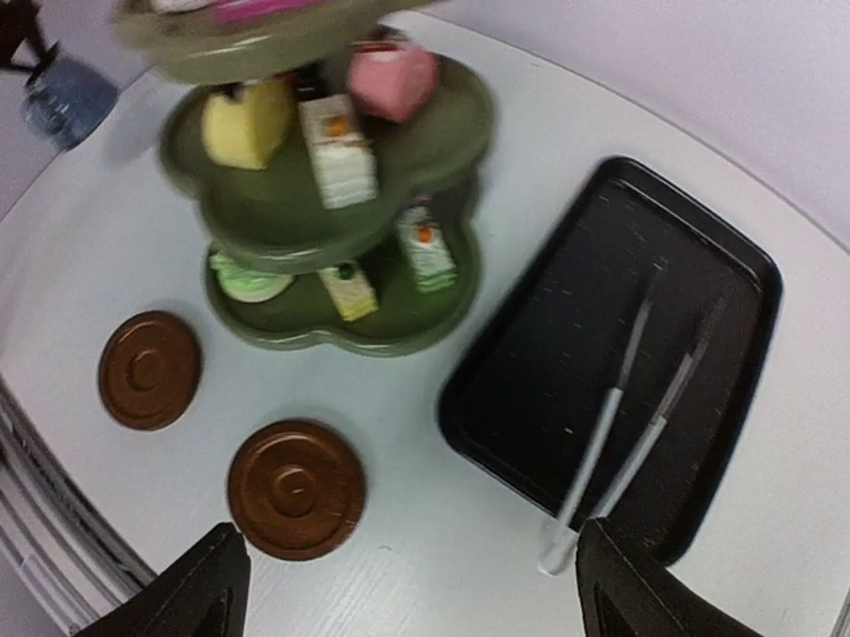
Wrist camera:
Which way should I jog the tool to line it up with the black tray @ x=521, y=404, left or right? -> Right
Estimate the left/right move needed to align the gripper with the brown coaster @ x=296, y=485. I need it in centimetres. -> Left 8.8 centimetres
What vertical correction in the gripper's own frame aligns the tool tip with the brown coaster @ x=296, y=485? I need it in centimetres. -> Down 17.0 centimetres
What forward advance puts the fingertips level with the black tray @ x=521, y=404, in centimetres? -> ~22.5 centimetres
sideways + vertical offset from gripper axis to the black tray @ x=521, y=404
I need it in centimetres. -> Right 8.7 centimetres, down 12.9 centimetres
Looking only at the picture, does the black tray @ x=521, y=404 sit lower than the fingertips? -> No
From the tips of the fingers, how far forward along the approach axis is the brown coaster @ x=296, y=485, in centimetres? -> ~17.6 centimetres
